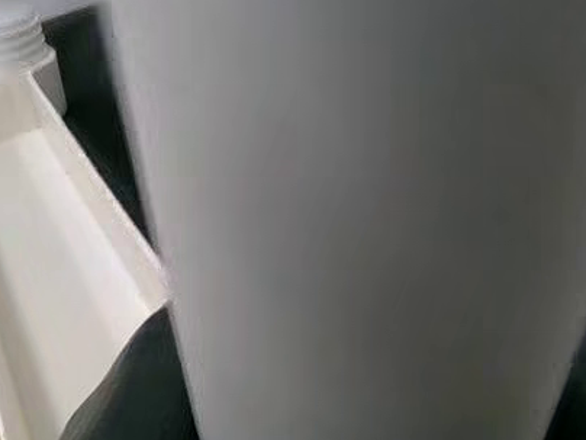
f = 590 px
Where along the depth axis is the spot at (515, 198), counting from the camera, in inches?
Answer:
1.8 inches
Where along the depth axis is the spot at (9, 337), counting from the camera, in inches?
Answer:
7.6 inches
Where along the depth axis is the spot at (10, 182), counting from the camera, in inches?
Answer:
11.0 inches
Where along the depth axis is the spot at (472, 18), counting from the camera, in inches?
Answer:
1.5 inches
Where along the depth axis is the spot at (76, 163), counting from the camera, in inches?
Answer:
9.9 inches
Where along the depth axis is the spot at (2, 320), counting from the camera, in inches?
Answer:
7.9 inches
